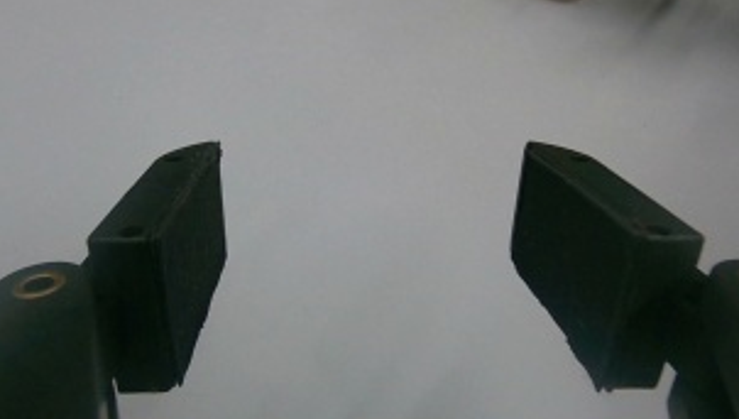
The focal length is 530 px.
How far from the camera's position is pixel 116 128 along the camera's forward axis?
24.4 centimetres

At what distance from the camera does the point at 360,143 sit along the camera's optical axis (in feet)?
0.860

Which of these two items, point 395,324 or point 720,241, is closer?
point 395,324

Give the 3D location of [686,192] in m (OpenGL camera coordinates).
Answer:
(0.157, 0.009, -0.272)

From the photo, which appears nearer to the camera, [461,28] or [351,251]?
[351,251]

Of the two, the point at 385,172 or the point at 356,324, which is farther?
the point at 385,172

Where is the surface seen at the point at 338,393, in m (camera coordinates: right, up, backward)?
(-0.010, -0.060, -0.174)

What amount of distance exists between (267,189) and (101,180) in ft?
0.234

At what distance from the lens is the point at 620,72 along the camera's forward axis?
344 mm

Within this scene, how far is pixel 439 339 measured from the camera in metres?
0.194

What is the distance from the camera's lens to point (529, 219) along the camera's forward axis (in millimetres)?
104

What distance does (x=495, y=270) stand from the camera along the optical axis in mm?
220

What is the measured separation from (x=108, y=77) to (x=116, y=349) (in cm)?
23.6

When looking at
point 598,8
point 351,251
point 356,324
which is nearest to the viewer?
point 356,324

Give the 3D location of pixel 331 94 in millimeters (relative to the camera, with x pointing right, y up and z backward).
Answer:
(-21, 62, -286)

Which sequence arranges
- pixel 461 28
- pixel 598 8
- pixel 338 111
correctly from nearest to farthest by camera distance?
1. pixel 338 111
2. pixel 461 28
3. pixel 598 8

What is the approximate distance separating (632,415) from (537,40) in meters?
0.251

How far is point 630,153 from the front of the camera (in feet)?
0.942

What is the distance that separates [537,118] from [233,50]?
6.92 inches

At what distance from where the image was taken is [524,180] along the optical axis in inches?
4.14

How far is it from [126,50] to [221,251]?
0.778ft

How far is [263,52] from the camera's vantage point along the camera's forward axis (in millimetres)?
305

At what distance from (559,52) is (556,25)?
0.120ft
